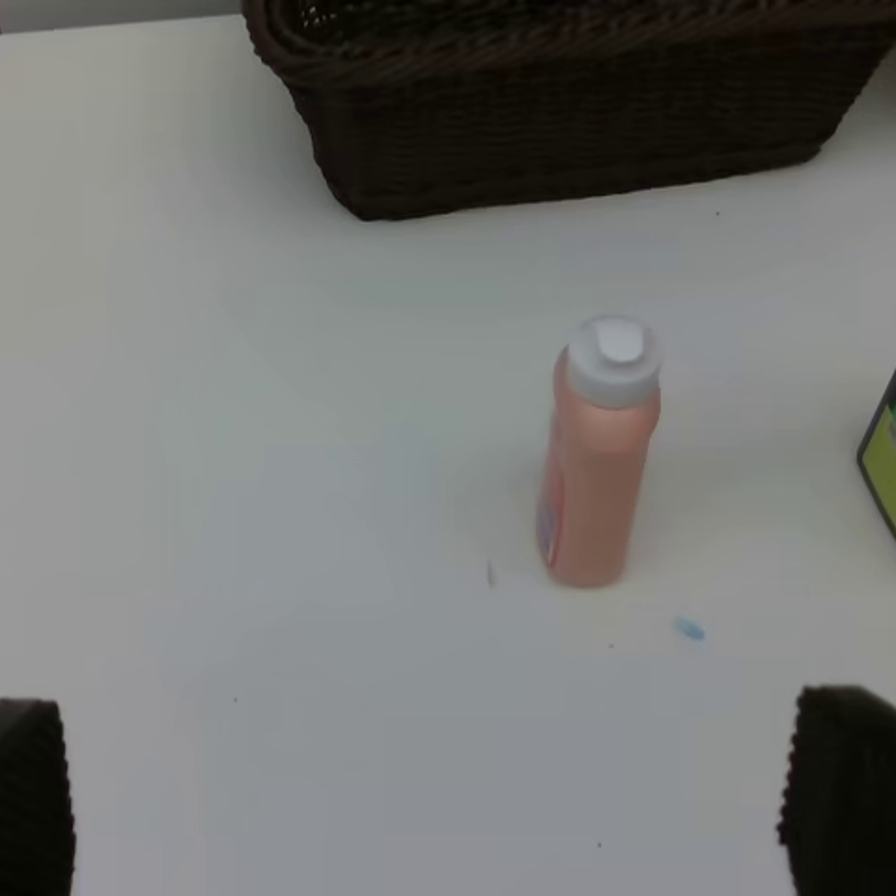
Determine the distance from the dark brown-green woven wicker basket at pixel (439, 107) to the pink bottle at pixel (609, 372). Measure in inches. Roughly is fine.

8 inches

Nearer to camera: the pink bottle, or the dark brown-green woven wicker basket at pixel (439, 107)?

The pink bottle

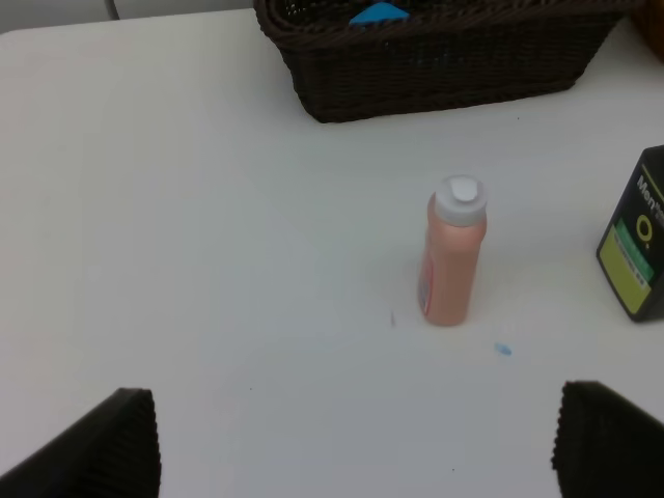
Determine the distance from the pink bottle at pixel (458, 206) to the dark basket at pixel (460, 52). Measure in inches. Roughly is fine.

9 inches

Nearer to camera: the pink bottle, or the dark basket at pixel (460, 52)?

The pink bottle

